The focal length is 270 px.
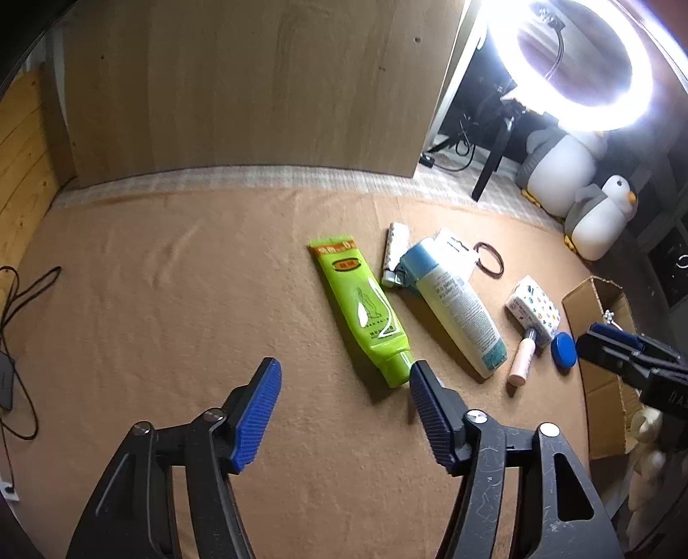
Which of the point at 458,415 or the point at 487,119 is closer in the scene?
the point at 458,415

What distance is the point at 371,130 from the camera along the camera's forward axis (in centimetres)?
29.9

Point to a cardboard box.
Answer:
(602, 374)

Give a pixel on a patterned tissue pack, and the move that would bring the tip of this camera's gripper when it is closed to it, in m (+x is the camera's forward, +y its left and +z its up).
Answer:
(535, 310), offset (0.113, -0.215, 0.017)

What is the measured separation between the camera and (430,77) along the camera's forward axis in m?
0.241

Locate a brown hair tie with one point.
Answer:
(490,258)

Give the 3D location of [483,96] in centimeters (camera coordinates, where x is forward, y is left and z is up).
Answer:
(31.2, -23.6, 33.5)

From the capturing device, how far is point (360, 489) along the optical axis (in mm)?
158

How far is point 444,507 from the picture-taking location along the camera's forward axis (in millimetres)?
156

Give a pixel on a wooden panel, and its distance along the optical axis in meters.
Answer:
(241,86), 0.225 meters

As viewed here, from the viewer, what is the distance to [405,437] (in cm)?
18.5

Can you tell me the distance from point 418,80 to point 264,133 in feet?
0.682

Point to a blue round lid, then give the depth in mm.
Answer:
(564,351), 243 mm

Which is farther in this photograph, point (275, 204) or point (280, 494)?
point (275, 204)

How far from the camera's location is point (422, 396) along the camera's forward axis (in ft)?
0.324

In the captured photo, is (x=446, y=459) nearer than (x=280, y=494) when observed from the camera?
Yes

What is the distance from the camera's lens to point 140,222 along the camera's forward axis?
234mm

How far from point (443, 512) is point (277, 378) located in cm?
18.7

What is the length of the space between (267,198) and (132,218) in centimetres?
17.5

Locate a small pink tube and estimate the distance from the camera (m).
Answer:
(523, 361), 0.219 m

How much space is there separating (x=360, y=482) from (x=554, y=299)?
35.5cm

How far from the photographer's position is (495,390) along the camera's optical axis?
21.8 cm

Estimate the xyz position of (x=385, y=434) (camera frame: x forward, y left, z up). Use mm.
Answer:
(184, -32, -109)
